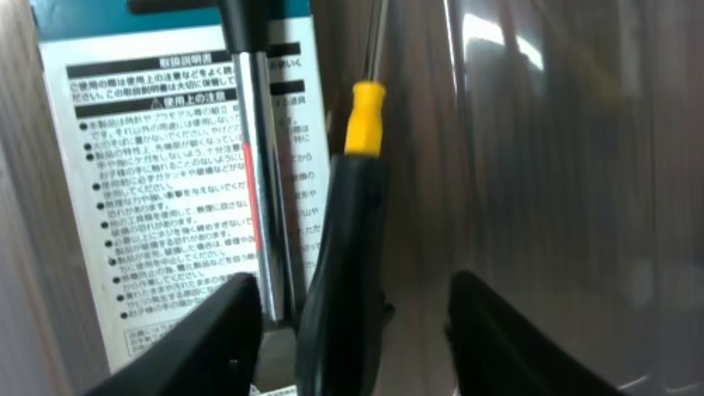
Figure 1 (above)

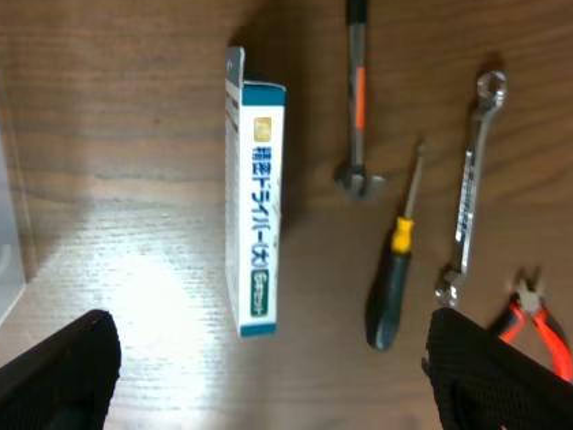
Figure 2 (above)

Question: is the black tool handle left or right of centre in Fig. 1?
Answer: left

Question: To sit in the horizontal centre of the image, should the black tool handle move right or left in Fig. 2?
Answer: left

